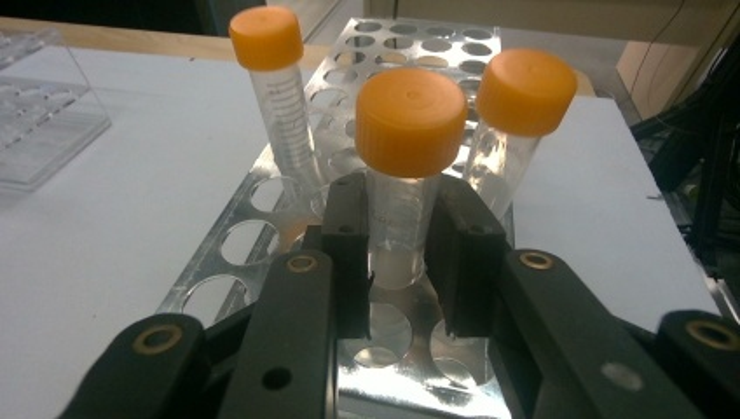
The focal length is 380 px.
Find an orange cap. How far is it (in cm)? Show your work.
Position in the image: (527, 82)
Opposite edges: (484, 75), (565, 108)
Size in pixels = √((565 - 484)² + (108 - 75)²) = 87 px
Physical size ≈ 1.9 cm
Depth = focal length · physical size / size in pixels = 380 · 1.9 / 87 = 8.3 cm
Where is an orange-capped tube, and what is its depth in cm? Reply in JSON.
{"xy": [412, 109], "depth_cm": 5.9}
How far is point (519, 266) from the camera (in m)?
0.070
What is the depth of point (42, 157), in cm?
26.5
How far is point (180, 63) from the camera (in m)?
0.372
